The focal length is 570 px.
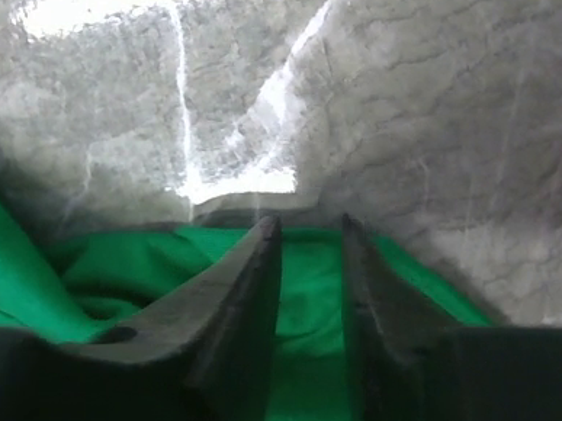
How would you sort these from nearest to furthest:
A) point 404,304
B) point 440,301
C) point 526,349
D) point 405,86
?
point 526,349 < point 404,304 < point 405,86 < point 440,301

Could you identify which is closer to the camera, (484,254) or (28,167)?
(484,254)

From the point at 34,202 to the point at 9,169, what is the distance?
0.041 ft

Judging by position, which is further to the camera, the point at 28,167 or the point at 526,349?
the point at 28,167

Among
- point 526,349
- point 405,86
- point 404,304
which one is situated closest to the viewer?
point 526,349

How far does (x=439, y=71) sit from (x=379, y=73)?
1.5 cm

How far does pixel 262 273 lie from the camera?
113mm

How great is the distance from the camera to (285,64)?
146 mm

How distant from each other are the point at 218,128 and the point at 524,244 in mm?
91

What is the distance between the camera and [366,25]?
0.14 m

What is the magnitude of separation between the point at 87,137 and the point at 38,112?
0.63 inches

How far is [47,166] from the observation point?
0.18 metres

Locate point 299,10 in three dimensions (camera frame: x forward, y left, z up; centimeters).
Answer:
(13.9, -0.5, 5.0)

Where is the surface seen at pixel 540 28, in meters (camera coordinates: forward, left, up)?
(0.128, -0.062, 0.043)

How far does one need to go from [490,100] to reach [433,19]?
2.5cm

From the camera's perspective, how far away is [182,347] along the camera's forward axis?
0.234 ft

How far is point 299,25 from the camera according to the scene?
0.462ft

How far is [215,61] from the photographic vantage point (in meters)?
0.15

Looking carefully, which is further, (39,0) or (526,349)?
(39,0)

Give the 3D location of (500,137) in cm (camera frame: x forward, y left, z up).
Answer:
(14.2, -5.6, 1.9)

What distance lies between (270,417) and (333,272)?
0.04 metres

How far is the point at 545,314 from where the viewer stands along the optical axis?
16.2 cm

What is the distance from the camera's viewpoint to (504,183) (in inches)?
5.79
